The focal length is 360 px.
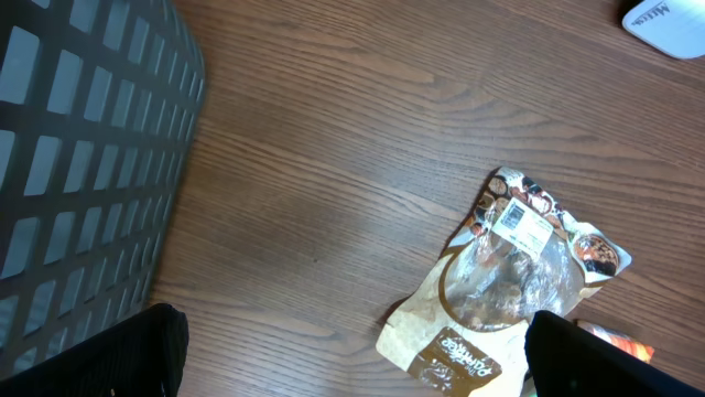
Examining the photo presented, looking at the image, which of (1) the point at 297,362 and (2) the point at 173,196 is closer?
(2) the point at 173,196

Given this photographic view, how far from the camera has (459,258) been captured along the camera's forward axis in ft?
1.190

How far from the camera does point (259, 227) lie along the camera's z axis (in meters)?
0.366

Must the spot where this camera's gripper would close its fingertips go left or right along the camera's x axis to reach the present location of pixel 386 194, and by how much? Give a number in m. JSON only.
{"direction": "right", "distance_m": 0.034}

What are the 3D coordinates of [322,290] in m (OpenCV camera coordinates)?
(-0.033, 0.094, 0.372)

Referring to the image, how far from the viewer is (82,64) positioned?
16.2 centimetres

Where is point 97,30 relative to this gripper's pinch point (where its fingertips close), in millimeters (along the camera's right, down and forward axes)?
(-120, -113, 71)

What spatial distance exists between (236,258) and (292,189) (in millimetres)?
92

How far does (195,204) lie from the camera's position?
362 millimetres

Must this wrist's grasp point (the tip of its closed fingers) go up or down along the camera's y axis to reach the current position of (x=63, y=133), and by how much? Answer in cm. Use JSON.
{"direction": "up", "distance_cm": 6.4}

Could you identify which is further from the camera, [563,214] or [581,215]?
[581,215]

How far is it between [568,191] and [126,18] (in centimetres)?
40.7

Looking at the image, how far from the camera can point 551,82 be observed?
371 millimetres

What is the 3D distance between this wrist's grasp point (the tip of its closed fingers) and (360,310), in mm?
292

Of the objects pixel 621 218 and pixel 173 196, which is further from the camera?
pixel 621 218

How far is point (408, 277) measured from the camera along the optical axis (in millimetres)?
375

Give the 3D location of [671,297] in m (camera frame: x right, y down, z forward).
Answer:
(0.349, 0.107, 0.389)

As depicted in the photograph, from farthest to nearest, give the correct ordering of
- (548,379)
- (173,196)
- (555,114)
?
(555,114) → (173,196) → (548,379)

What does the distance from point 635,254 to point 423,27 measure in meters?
0.333

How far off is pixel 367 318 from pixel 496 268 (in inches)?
5.52

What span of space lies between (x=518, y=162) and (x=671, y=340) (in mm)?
264

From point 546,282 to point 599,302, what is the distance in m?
0.099

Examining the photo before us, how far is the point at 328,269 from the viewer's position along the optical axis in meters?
0.372

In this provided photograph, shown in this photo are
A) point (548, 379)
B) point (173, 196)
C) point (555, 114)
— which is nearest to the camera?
point (548, 379)

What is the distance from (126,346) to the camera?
0.243ft

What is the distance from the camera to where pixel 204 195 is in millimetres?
362

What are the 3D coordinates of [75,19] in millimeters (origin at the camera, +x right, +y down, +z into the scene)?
(-119, -77, 151)
